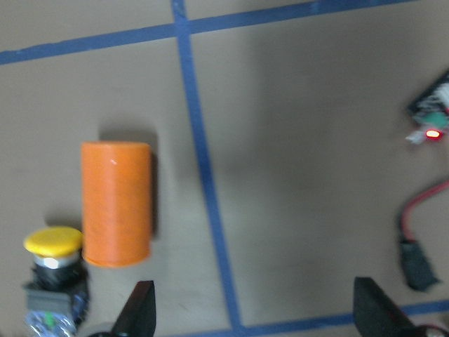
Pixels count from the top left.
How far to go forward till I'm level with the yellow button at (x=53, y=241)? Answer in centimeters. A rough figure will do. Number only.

8

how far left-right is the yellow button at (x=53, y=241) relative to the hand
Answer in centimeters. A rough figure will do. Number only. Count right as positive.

-14

